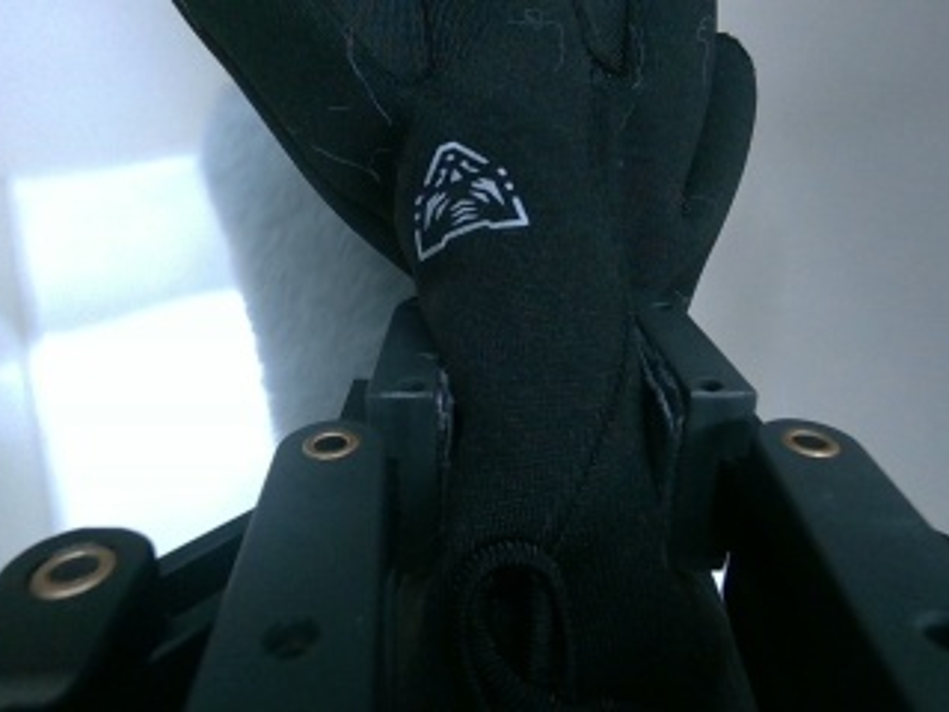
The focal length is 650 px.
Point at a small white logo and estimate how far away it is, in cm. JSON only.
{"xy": [464, 200], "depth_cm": 9.3}
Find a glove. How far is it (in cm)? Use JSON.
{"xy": [490, 126], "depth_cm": 9.5}
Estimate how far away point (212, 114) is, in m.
0.235
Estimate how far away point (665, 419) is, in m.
0.084
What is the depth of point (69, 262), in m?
0.213
